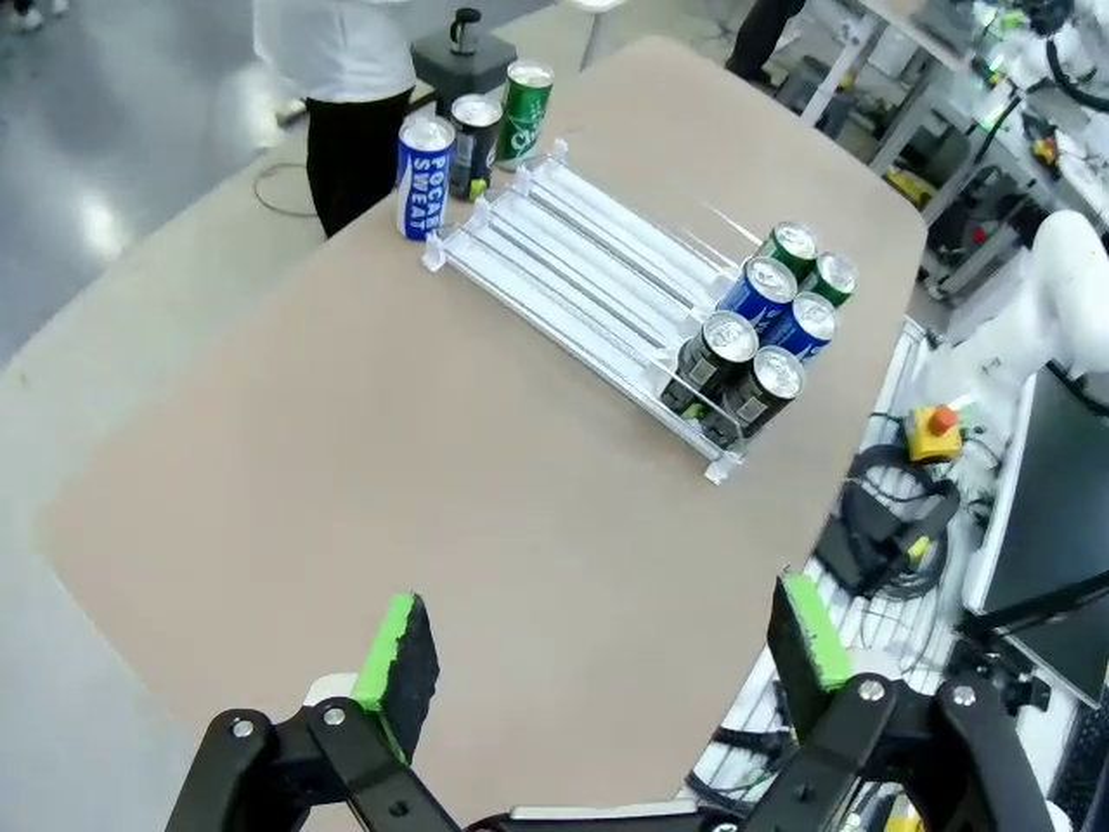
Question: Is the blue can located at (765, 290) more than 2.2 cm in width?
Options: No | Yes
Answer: Yes

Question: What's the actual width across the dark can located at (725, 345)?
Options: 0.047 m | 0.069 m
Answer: 0.047 m

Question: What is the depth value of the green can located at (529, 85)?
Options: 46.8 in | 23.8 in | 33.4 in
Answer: 23.8 in

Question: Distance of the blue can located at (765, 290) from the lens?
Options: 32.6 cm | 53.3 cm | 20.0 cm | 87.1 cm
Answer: 53.3 cm

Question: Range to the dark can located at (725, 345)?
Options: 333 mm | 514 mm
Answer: 514 mm

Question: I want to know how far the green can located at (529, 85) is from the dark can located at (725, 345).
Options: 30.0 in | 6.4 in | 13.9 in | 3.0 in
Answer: 13.9 in

